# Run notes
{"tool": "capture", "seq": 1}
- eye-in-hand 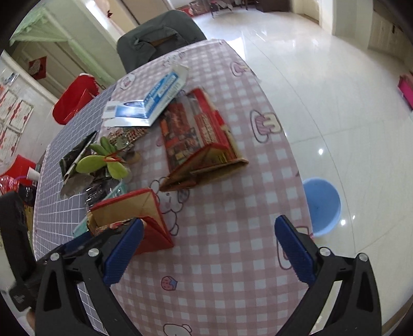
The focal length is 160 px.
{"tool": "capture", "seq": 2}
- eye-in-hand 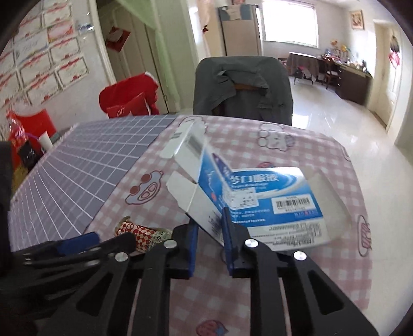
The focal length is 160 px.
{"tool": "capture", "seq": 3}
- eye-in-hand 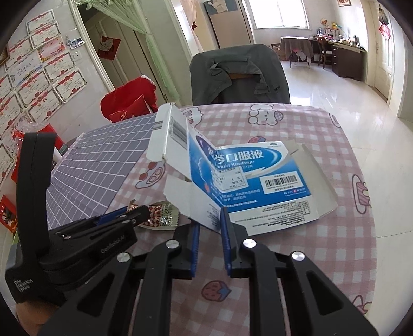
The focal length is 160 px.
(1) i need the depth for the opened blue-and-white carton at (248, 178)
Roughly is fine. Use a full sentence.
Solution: The estimated depth of the opened blue-and-white carton at (248, 178) from the camera is 17 cm.
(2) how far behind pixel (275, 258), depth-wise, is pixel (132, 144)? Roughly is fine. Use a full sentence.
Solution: Behind pixel (275, 258), at a greater camera distance, sits pixel (132, 144), by 27 cm.
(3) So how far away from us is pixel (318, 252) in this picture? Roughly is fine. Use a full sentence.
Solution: The z-distance from the camera to pixel (318, 252) is 11 cm.
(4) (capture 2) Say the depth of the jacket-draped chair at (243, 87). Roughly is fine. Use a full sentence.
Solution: The picture puts the jacket-draped chair at (243, 87) at a depth of 76 cm.
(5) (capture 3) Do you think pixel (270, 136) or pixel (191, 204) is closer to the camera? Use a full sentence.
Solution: From the camera's viewpoint, the closer of pixel (270, 136) and pixel (191, 204) is pixel (191, 204).
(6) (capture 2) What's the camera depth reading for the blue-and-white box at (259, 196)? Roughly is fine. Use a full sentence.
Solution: The camera is separated from the blue-and-white box at (259, 196) by 16 cm.
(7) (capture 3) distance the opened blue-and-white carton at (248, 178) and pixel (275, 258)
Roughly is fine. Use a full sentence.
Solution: distance from the opened blue-and-white carton at (248, 178) to pixel (275, 258) is roughly 11 cm
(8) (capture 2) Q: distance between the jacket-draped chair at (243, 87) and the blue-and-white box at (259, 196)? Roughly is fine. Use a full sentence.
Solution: The actual distance between the jacket-draped chair at (243, 87) and the blue-and-white box at (259, 196) is close to 76 cm.
